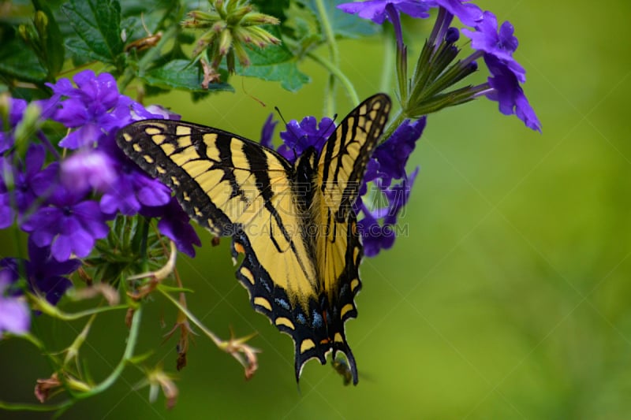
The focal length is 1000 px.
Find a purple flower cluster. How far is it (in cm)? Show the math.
Position in the image: (373, 177)
Edges: (270, 116), (405, 204)
Span in the image = √((405 − 270)² + (204 − 116)²) = 161 px
Actual span ≈ 4.4 cm
Depth = focal length × actual span ÷ span in the image = 1000 × 4.4 ÷ 161 = 27.3 cm
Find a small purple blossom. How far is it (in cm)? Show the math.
Position in the image: (64, 218)
Edges: (38, 175), (87, 255)
Span in the image = √((87 − 38)² + (255 − 175)²) = 94 px
Actual span ≈ 2.2 cm
Depth = focal length × actual span ÷ span in the image = 1000 × 2.2 ÷ 94 = 23.4 cm
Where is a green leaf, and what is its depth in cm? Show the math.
Position in the image: (181, 77)
Edges: (141, 75), (232, 87)
Span in the image = √((232 − 141)² + (87 − 75)²) = 92 px
Actual span ≈ 2.5 cm
Depth = focal length × actual span ÷ span in the image = 1000 × 2.5 ÷ 92 = 27.2 cm
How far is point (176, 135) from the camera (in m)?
0.26
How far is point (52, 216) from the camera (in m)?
0.23
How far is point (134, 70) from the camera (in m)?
0.27
